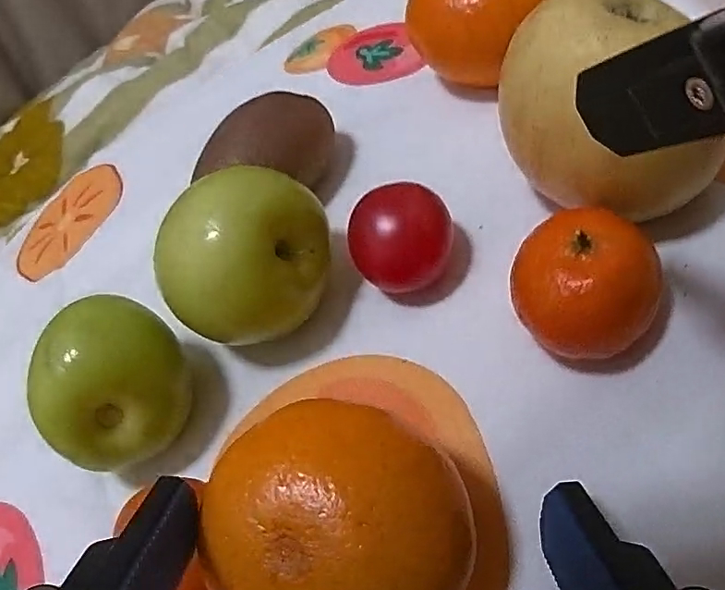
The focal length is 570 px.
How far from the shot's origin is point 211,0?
964mm

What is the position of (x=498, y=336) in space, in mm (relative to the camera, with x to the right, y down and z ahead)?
(37, 11, 154)

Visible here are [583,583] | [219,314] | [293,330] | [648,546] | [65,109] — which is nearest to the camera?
[583,583]

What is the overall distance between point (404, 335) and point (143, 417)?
8.0 centimetres

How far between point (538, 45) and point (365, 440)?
109 millimetres

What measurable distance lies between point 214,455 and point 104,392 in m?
0.039

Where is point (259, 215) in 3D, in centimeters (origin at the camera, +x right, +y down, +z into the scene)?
(-2.9, -2.2, 15.7)

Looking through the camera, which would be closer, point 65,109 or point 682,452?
point 682,452

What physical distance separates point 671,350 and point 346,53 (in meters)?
0.222

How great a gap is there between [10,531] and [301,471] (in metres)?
0.161

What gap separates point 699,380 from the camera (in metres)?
0.123

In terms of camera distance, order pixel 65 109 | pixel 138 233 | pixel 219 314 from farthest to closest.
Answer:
1. pixel 65 109
2. pixel 138 233
3. pixel 219 314

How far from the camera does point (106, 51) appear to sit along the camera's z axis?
106.2 centimetres

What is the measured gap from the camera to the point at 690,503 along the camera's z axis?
0.108m

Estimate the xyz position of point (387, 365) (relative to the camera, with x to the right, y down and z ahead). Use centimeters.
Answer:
(0.7, 2.0, 16.1)

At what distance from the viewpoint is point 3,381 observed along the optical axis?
0.231 metres

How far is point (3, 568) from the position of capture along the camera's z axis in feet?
0.550

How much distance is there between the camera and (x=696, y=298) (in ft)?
0.448

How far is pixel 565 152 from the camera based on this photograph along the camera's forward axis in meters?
0.137

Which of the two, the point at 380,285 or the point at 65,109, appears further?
the point at 65,109

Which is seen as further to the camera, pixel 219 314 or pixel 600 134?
pixel 219 314

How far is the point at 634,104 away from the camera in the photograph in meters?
0.086

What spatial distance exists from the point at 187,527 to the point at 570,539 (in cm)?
7.2
